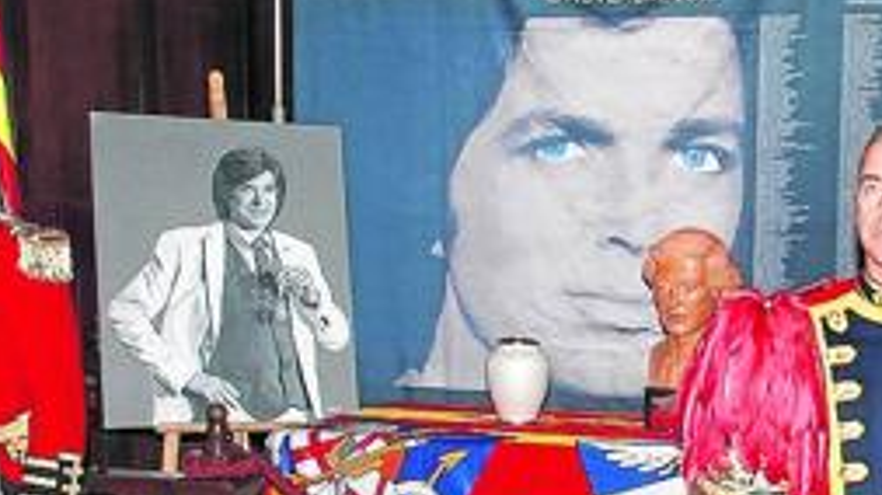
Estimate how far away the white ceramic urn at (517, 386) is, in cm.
504.5
